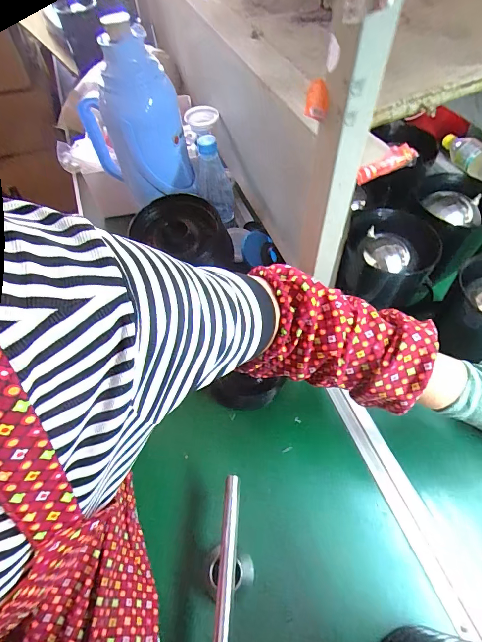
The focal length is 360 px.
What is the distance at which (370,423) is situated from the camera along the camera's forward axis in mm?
532

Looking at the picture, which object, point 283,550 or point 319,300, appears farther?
point 283,550

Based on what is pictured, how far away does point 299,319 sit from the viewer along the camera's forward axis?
0.346m

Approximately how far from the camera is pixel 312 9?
24.06 inches

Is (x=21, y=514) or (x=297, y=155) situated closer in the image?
(x=21, y=514)

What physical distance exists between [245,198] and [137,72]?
1.048ft

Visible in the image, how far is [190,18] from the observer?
73.4cm

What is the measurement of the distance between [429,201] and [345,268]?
187 mm

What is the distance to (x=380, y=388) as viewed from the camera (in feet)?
1.179

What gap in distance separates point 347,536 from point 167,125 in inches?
26.56

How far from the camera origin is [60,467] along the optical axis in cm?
22.2

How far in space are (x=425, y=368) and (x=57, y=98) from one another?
129.1 cm

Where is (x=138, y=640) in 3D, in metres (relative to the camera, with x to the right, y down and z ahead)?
(-0.108, 0.339, 0.377)

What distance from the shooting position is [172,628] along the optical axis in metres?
0.428

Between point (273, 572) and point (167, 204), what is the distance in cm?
53.7

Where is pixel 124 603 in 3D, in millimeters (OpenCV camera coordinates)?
(-127, 310, 391)

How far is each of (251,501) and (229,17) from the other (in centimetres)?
86.1

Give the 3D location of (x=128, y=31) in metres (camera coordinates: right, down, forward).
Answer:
(-0.160, -0.411, 0.506)

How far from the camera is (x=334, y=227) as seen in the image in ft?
1.330

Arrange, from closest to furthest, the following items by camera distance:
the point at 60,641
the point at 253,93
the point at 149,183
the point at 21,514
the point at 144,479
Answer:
the point at 21,514
the point at 60,641
the point at 144,479
the point at 253,93
the point at 149,183

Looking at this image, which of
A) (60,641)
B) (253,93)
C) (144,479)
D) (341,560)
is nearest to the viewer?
(60,641)

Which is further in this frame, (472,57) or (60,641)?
(472,57)

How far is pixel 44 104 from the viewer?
1100mm
